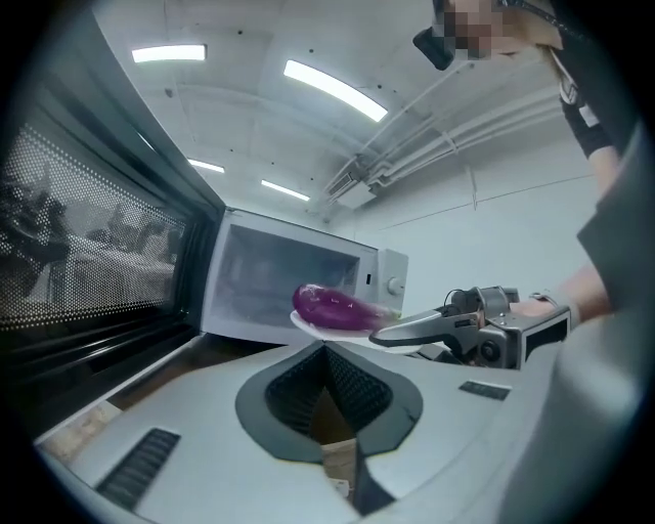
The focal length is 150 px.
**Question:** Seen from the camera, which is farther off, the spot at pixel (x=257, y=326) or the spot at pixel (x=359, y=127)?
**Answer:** the spot at pixel (x=359, y=127)

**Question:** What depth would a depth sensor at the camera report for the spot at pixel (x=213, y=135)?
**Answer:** ~231.4 centimeters

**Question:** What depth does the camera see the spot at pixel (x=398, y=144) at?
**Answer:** ~203.5 centimeters

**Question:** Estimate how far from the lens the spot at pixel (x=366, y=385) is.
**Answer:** ~6.2 centimeters

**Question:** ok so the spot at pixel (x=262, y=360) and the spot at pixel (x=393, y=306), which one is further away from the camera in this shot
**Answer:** the spot at pixel (x=393, y=306)

